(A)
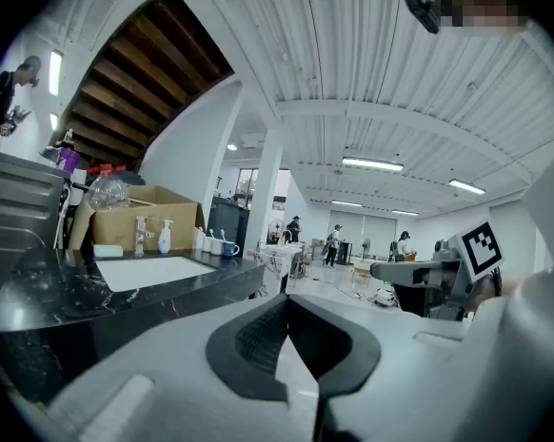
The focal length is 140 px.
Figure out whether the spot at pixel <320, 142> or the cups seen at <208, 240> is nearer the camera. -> Pretty sure it's the cups seen at <208, 240>.
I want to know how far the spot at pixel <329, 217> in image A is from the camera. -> The spot at pixel <329, 217> in image A sits about 4.51 m away.
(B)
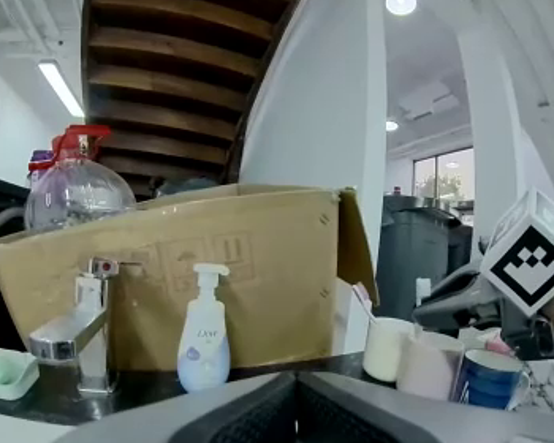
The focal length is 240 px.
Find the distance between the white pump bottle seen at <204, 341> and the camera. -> Looks like 0.26 m.
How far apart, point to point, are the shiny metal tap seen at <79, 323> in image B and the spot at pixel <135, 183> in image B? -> Somewhere around 2.24 m.
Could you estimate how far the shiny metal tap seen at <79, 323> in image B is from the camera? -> The shiny metal tap seen at <79, 323> in image B sits about 0.18 m away.
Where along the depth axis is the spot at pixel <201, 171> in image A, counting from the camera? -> Somewhere near 1.28 m.
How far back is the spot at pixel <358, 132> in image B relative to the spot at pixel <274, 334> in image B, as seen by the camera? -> About 0.45 m further away.
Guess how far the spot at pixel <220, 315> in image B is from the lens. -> Looks like 0.28 m.
